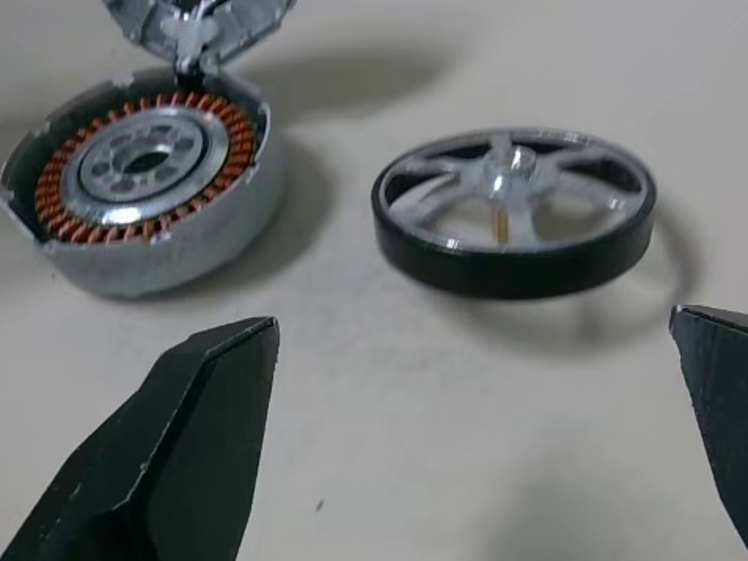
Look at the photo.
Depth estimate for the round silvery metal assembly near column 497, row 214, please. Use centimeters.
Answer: 18.5 centimeters.
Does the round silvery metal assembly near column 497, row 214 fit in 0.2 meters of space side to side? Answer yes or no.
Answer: Yes.
